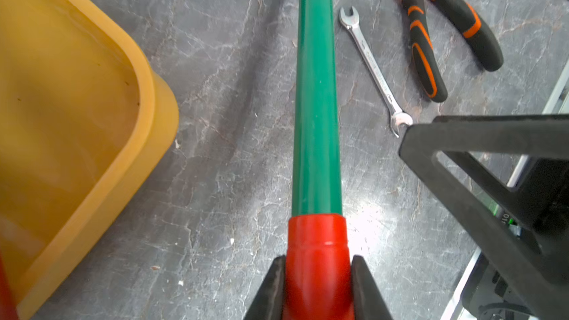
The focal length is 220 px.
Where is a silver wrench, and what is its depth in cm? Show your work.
Position in the image: (373, 66)
Edges: (346, 9), (401, 124)
Span in the image = sqrt((401 - 346)**2 + (124 - 9)**2) = 127 px
Real span ~ 12.5 cm
Depth = focal length * real span / span in the image = 220 * 12.5 / 127 = 21.7 cm
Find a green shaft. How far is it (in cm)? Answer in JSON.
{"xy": [317, 90], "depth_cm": 10.8}
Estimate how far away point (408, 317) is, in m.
0.225
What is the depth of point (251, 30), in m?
0.215
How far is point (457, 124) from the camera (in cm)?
8.7
